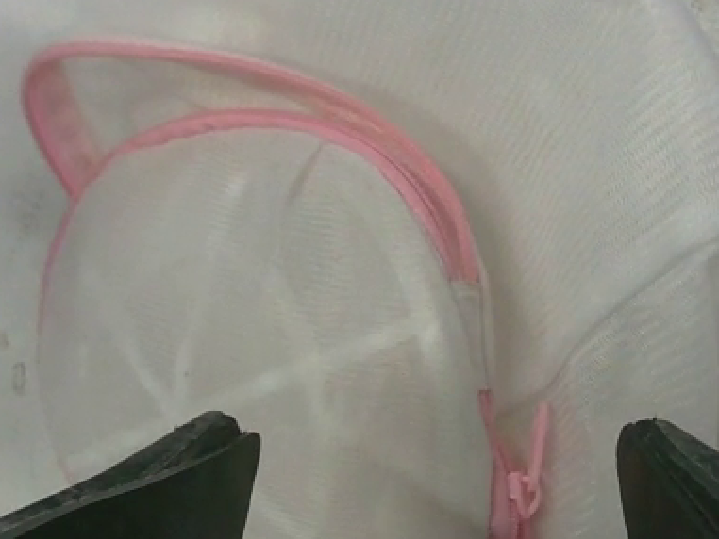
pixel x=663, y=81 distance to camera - 0.170 m
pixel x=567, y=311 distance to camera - 0.172 m
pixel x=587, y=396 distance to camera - 0.170 m
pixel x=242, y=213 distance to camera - 0.205 m
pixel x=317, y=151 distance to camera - 0.197 m
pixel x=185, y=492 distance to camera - 0.116 m
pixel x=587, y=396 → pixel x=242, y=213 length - 0.093 m
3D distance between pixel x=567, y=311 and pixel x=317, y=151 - 0.069 m
